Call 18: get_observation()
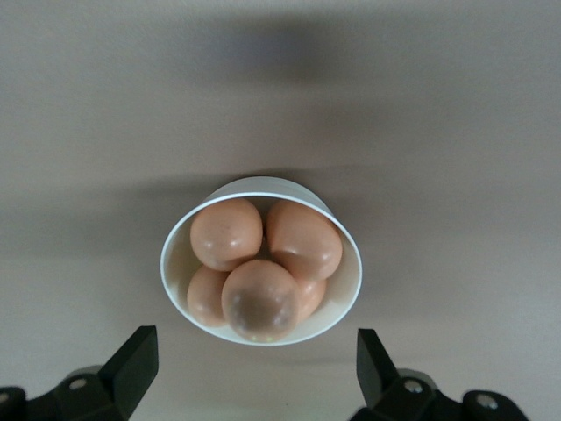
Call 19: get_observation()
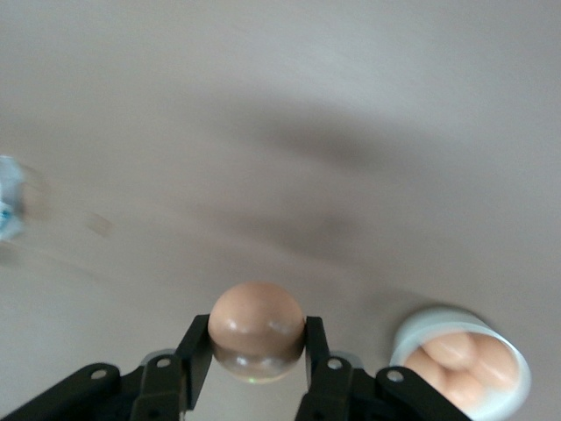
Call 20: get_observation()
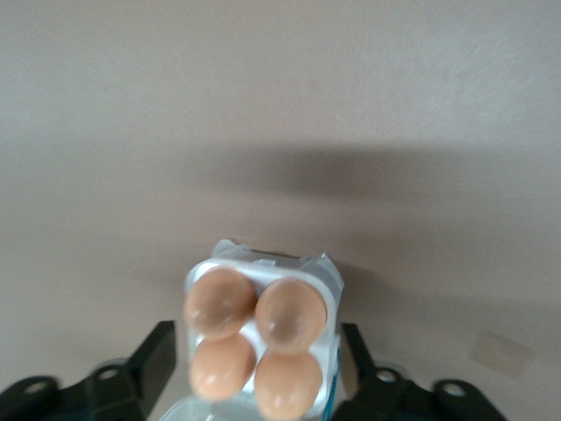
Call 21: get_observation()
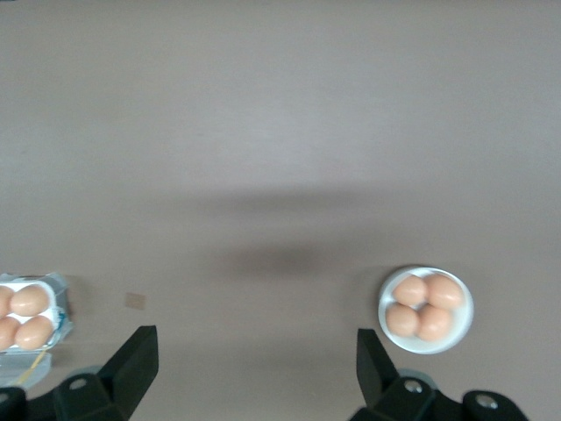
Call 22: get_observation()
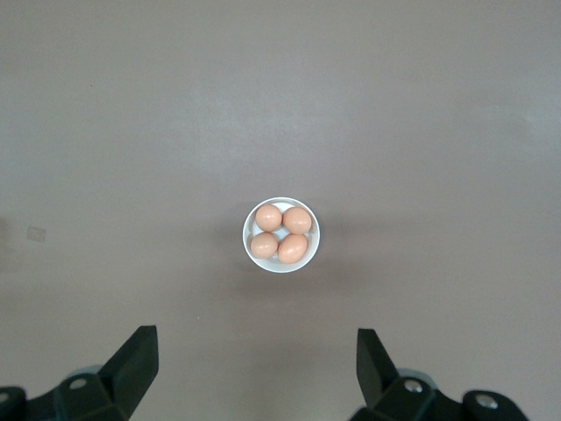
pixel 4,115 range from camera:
21.1 inches
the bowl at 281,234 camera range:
21.4 inches
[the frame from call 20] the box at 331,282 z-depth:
8.3 inches
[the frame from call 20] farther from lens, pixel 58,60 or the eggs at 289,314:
pixel 58,60
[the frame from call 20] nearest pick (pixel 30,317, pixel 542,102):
pixel 542,102
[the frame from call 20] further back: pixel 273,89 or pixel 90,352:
pixel 90,352
